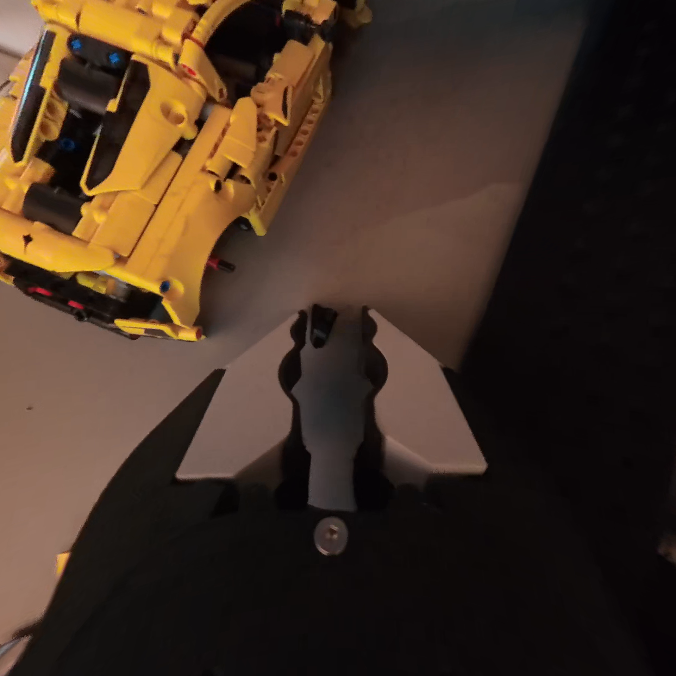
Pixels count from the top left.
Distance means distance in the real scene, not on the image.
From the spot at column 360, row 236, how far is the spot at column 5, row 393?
That's roughly 0.206 m.
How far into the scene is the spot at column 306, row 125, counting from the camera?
Its depth is about 0.168 m.
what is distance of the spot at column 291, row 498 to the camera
Close to 0.140 m.
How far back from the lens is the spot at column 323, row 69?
The camera is 0.153 m from the spot at column 323, row 69.
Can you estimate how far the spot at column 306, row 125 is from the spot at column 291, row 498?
It comes to 0.206 m.
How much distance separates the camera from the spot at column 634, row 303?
It's 0.139 m away.
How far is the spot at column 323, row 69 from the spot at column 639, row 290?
Best guess: 0.199 m.
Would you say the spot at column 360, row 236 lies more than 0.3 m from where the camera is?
no
